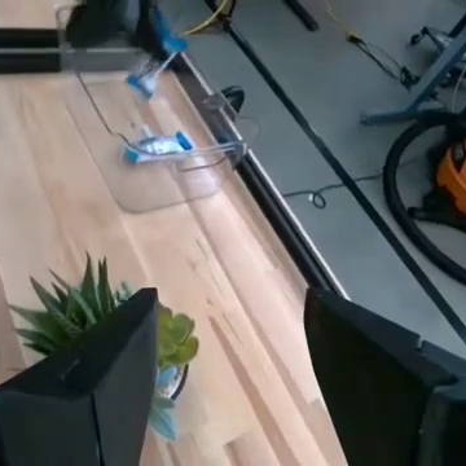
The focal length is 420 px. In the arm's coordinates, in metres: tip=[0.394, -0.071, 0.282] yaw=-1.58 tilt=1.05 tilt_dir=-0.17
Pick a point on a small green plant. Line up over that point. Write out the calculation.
Small green plant: at (79, 306)
Spot straight below the gripper: below the image
Error right in the image ≈ -0.046 m
Error up in the image ≈ 0.088 m
Image right, in the arm's axes = (cos(yaw), sin(yaw)) = (cos(-1.58), sin(-1.58)) = (-0.009, -1.000)
Image up, in the arm's axes = (-sin(yaw), cos(yaw)) = (1.000, -0.009)
Move = error right · image right + error up · image up = -0.046 · (-0.009, -1.000) + 0.088 · (1.000, -0.009) = (0.088, 0.045) m
New position = tip + move = (0.394, -0.071) + (0.088, 0.045) = (0.482, -0.026) m
Distance to move = √(0.088² + 0.045²) = 0.099 m
Lined up already (within 0.02 m)? 0.099 ≥ 0.02, so no
